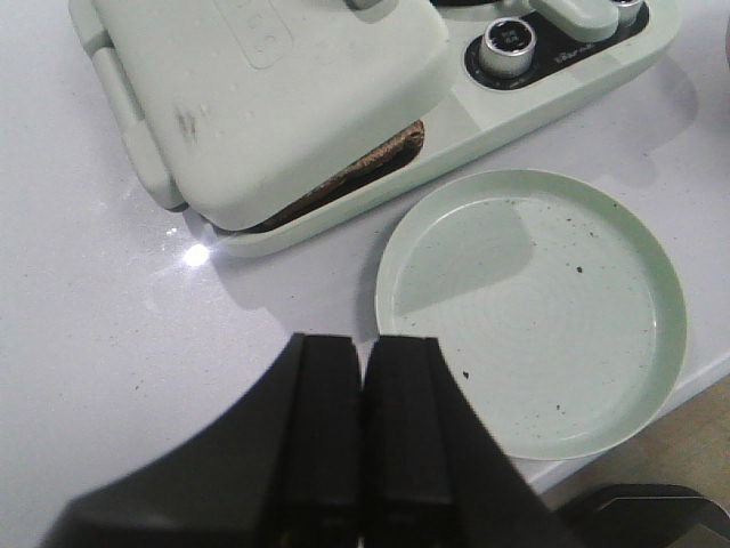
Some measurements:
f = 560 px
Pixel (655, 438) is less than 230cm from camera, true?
Yes
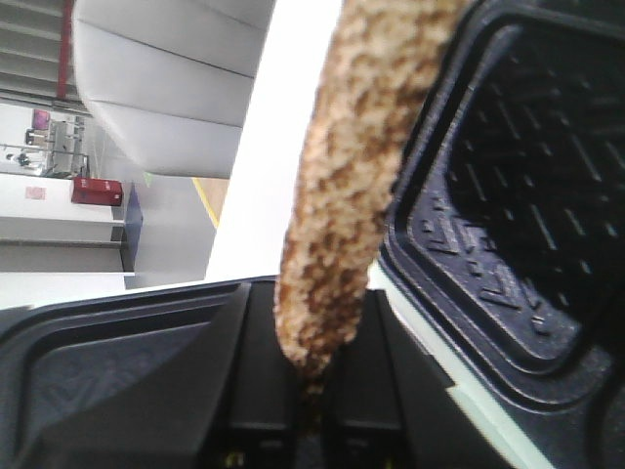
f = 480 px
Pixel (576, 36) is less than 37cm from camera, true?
Yes
